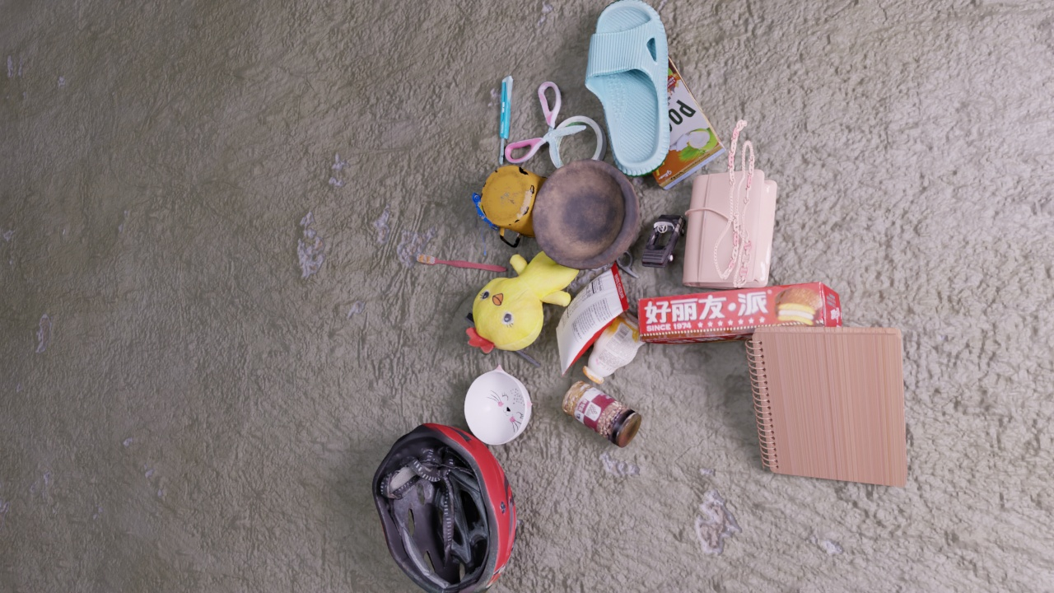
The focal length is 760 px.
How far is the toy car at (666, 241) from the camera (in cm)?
107.6
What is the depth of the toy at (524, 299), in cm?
117.9
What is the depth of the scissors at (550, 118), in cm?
121.3
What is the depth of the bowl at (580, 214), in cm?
112.0
